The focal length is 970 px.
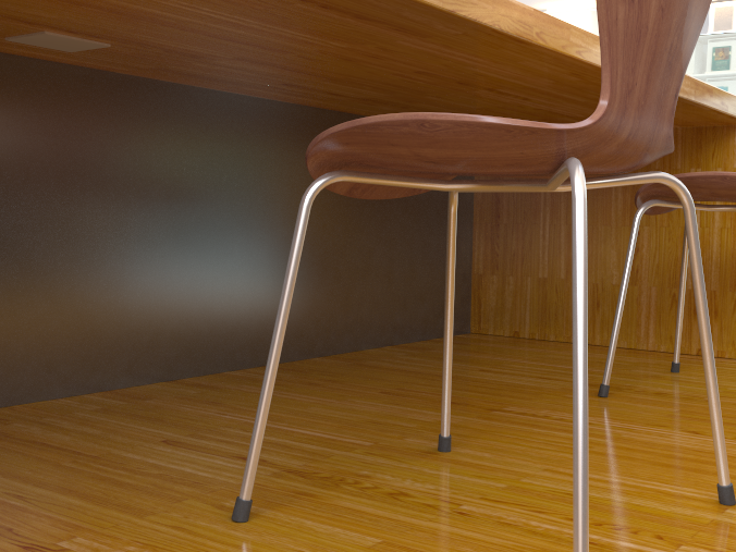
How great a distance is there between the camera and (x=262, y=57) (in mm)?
1475

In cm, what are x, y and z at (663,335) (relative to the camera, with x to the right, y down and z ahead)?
(73, 15, 244)

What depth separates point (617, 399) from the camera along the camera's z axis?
5.78 feet

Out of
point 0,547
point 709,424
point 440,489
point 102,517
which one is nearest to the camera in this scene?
point 0,547

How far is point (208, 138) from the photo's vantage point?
185 cm

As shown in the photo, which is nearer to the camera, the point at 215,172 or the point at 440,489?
the point at 440,489

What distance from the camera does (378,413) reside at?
156 centimetres

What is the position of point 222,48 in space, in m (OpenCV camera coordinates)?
(-0.21, -0.34, 1.40)

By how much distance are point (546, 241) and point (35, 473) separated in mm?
1747

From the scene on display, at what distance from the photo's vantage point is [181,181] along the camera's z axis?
5.88 feet

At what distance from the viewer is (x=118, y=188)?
5.47 feet

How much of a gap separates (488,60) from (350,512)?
76 centimetres

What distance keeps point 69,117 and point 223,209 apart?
0.41m

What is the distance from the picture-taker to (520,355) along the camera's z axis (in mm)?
2311

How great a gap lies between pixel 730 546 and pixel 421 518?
0.30m

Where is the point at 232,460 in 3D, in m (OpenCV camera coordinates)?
(-0.17, 0.23, 1.23)

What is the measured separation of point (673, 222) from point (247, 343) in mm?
1123

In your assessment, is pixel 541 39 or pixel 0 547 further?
pixel 541 39

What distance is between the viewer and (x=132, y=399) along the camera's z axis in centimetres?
161

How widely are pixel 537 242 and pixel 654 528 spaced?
1.66m

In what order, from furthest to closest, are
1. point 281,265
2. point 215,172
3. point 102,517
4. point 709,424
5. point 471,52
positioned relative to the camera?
1. point 281,265
2. point 215,172
3. point 709,424
4. point 471,52
5. point 102,517

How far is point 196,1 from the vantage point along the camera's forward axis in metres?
1.10
